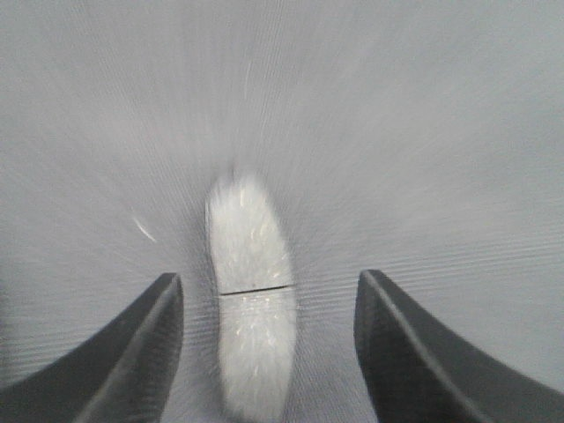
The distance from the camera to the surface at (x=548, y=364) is 9.4 inches.
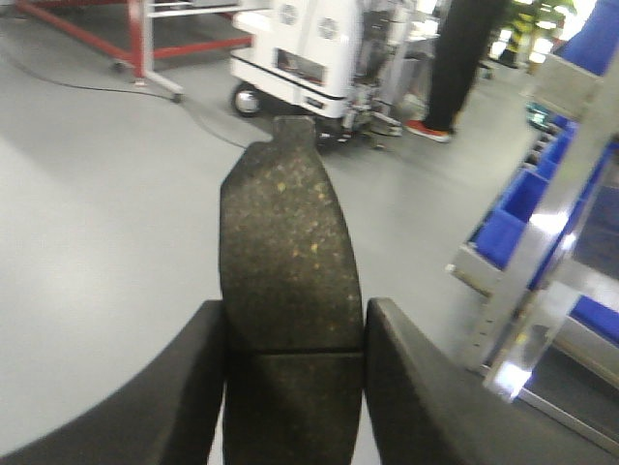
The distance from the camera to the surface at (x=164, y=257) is 64.4 inches.
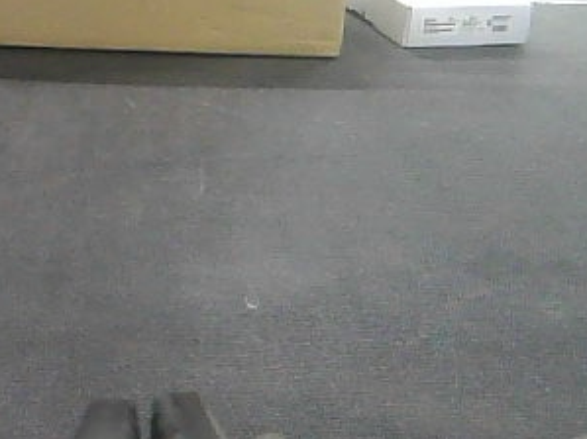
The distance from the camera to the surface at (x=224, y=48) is 39.7 inches.
